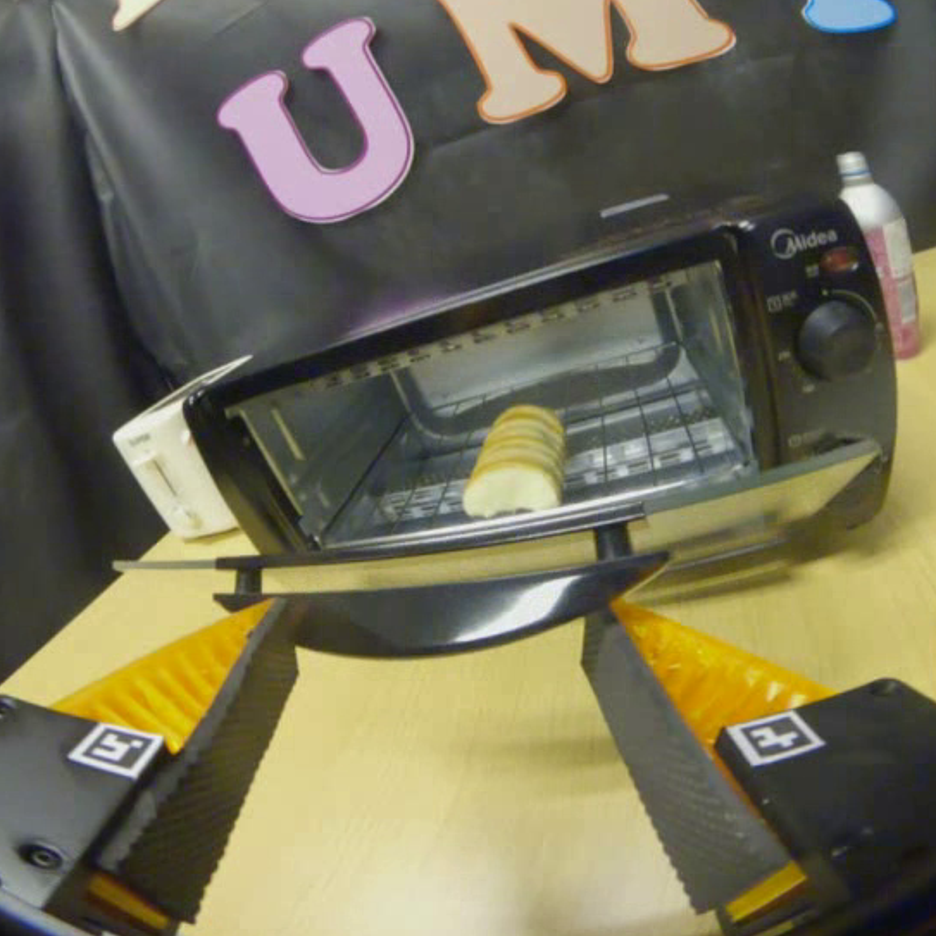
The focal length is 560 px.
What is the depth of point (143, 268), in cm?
89.2
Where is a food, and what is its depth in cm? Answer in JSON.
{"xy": [516, 462], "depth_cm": 28.3}
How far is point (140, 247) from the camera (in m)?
0.874
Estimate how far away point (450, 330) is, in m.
0.237
